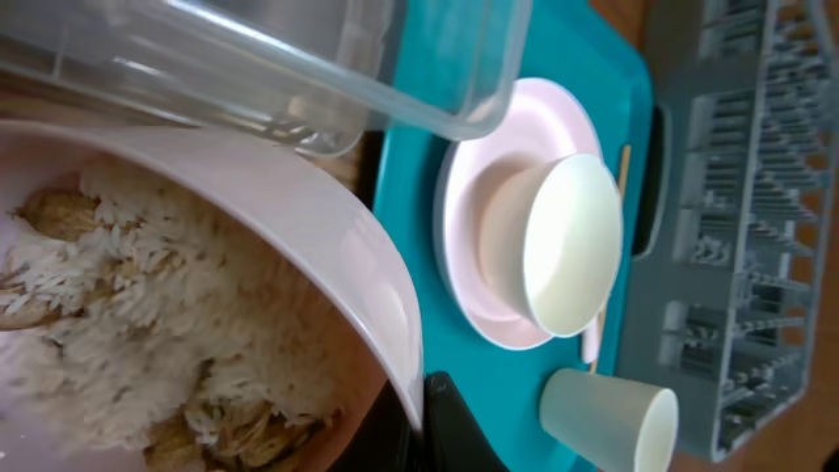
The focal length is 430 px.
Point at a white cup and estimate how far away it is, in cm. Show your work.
Location: (610, 414)
Opposite edges: (539, 410), (676, 437)
Apparent size = √((676 - 539)² + (437 - 410)²) = 140 px
True size ≈ 10.5 cm
Depth = focal length · true size / apparent size = 430 · 10.5 / 140 = 32.2 cm
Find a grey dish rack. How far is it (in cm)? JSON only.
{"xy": [717, 336], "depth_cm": 35.8}
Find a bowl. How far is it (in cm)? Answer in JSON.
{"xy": [272, 190], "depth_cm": 8.4}
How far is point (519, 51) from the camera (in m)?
0.143
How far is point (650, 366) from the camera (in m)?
0.392
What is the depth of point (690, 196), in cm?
38.6
